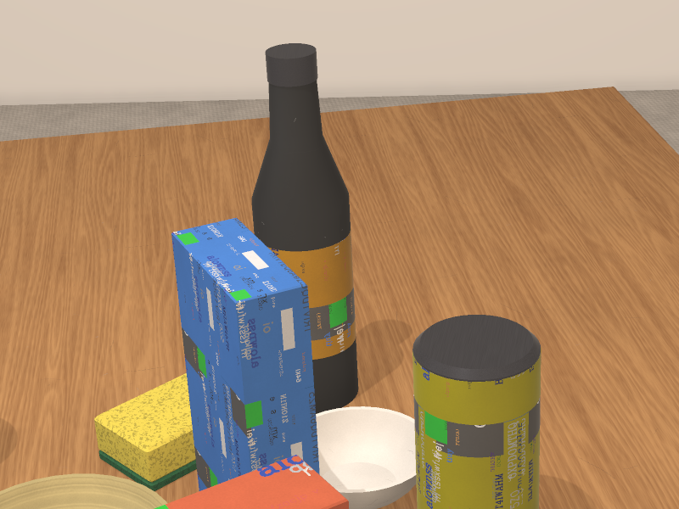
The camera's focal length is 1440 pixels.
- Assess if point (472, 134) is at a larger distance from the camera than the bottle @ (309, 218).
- Yes.
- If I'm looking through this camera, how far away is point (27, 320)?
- 1.051 metres.
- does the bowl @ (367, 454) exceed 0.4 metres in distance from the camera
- Yes.
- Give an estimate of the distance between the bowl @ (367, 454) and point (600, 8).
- 2.505 metres.
